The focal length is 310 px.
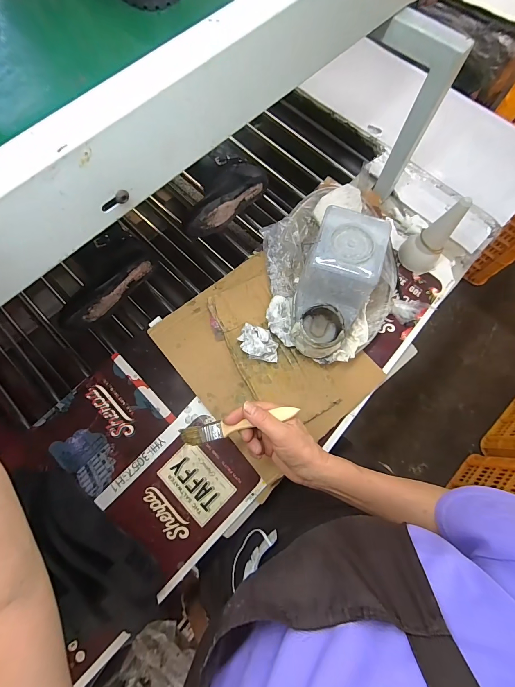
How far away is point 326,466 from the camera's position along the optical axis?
0.35 metres

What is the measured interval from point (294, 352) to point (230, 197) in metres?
0.33

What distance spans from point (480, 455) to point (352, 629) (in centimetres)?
132.1

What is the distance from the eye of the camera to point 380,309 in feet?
1.69

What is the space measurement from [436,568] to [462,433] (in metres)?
1.29

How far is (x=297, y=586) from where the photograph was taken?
24.0 centimetres

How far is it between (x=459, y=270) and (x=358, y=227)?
0.927ft

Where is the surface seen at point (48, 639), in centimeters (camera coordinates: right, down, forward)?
(-14.4, 20.3, 21.0)

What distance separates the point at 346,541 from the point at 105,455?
38.9 cm

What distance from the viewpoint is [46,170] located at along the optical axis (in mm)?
227

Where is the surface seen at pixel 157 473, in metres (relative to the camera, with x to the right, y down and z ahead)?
(-0.156, 0.202, 0.476)

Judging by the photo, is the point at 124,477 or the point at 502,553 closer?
the point at 502,553

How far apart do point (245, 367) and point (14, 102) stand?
387 millimetres

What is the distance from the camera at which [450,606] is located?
0.19 metres

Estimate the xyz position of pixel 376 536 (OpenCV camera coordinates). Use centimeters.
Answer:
(10.5, 16.9, 26.9)

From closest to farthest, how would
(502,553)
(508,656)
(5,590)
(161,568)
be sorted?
(508,656), (5,590), (502,553), (161,568)

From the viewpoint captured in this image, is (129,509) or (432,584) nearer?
(432,584)

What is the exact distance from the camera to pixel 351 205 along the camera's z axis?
56.2 centimetres

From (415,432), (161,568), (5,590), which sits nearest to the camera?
(5,590)

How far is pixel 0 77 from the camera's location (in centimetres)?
26.5

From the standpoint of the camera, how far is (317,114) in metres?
0.76

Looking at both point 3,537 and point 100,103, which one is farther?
point 100,103

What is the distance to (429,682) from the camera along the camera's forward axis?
0.16m
